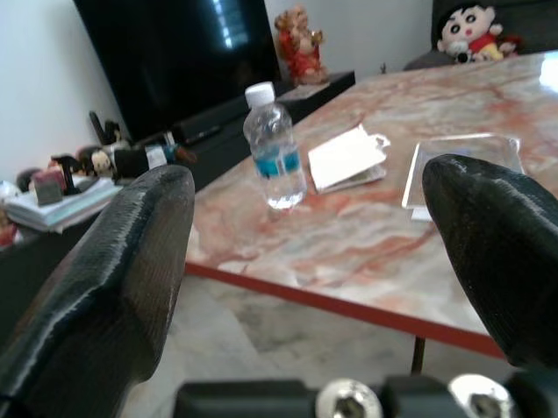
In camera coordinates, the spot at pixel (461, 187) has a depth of 3 in.
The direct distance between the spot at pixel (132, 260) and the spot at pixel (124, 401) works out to 1 in.
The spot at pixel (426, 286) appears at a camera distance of 12 in.
